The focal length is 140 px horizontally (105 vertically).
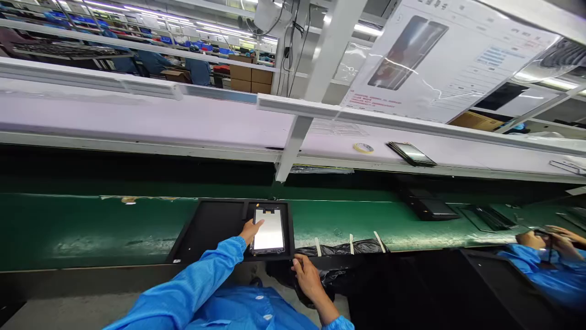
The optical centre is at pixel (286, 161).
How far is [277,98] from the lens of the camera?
27.1 centimetres

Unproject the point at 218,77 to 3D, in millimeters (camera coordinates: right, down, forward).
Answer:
(-2722, -4462, 5694)

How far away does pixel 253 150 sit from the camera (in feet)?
1.535

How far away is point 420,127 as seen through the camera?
0.339m

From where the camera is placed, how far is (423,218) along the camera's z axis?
944 mm

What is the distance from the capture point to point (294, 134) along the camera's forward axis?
1.268ft

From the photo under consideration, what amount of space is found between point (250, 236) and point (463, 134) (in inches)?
29.17

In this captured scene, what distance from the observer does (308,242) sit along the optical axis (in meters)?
0.702

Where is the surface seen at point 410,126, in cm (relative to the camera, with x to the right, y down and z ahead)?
(29.2, -11.0, 33.5)

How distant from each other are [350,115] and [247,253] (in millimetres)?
644

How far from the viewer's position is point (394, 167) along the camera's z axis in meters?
0.597

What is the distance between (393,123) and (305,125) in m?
0.201

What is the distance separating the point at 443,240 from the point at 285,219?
1050 millimetres

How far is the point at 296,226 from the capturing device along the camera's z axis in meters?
0.754

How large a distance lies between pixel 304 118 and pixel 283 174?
11.74 inches

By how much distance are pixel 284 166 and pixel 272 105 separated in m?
0.292

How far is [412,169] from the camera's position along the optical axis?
0.624m

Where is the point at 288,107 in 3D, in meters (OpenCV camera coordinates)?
(0.004, -0.142, 0.279)
